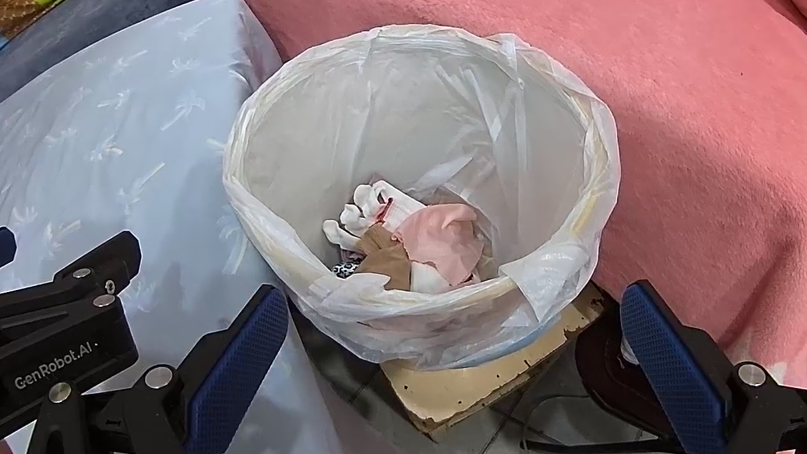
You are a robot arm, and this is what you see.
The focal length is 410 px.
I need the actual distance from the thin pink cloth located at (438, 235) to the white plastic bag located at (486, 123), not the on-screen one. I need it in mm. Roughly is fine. Approximately 126 mm.
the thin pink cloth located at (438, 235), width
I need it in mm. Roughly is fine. Looks like 86 mm.
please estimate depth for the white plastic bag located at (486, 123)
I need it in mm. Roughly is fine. Looks like 362 mm.
